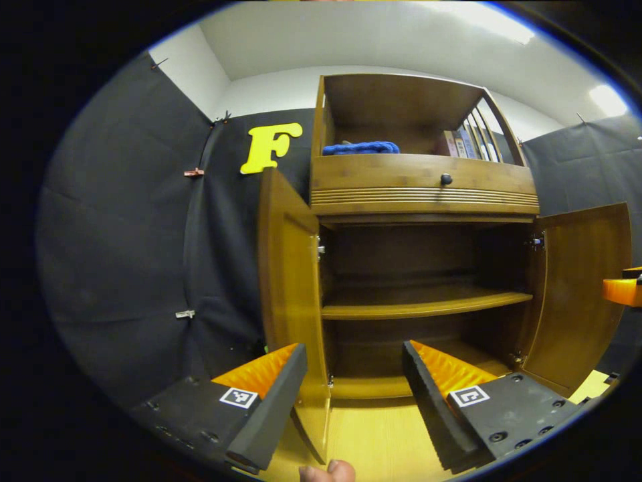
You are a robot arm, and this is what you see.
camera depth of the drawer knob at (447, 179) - 38 centimetres.
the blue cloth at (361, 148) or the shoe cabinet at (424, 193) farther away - The blue cloth.
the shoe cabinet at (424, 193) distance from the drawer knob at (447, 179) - 6 centimetres.
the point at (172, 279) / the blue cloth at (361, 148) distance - 91 centimetres.
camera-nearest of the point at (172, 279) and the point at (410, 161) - The point at (410, 161).
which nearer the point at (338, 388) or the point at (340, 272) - The point at (338, 388).
